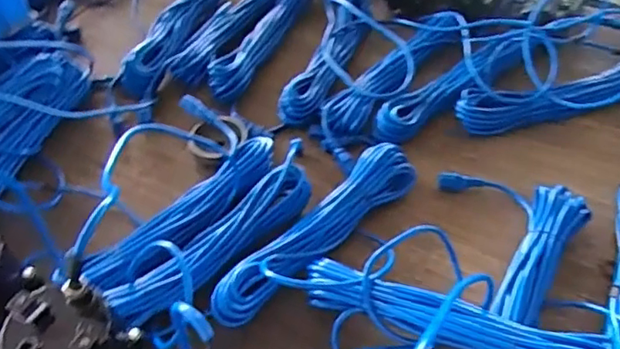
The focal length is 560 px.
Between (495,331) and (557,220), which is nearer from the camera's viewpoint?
(495,331)

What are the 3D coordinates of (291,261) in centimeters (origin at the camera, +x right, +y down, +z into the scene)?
(-2.3, 10.9, 71.0)

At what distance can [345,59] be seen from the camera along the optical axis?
39.40 inches

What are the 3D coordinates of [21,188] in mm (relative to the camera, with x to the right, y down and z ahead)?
(-418, 20, 819)

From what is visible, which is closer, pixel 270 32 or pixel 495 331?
pixel 495 331

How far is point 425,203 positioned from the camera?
0.83m

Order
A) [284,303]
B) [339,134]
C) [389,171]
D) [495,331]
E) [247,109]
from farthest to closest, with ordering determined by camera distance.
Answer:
[247,109] > [339,134] > [389,171] > [284,303] > [495,331]

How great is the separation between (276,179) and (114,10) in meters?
0.65

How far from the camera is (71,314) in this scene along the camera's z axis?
466 millimetres

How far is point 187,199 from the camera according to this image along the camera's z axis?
76.3cm

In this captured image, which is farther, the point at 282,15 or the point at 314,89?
the point at 282,15

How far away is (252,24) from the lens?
108.3cm

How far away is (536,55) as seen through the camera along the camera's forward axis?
0.95 metres

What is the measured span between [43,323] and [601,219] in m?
0.71

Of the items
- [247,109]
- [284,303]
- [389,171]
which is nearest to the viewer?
[284,303]

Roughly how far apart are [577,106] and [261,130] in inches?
19.87

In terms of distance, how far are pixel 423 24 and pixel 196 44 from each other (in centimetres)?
42.8

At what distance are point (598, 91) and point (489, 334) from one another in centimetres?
50.0

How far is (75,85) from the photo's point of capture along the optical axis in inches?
37.74

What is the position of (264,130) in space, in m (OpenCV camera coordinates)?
(-0.072, -0.070, 0.905)

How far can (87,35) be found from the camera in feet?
3.75

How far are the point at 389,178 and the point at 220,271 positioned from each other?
27.0 cm

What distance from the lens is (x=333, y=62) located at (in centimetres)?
97.5
